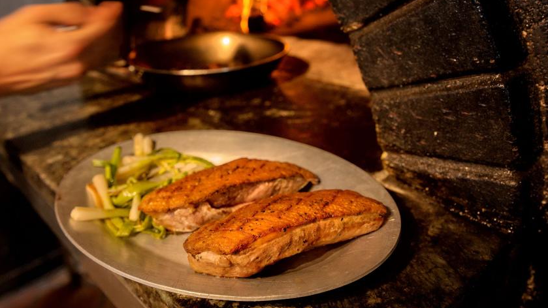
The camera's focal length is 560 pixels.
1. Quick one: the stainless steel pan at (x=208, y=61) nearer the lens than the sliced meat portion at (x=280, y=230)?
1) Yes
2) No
2
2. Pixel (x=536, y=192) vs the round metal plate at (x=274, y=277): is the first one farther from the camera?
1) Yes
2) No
1
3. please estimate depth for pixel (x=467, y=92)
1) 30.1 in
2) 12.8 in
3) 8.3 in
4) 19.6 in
4
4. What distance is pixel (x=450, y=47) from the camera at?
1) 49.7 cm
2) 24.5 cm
1
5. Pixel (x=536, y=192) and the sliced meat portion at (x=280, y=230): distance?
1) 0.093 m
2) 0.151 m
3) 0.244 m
3
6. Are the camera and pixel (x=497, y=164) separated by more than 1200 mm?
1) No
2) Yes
1
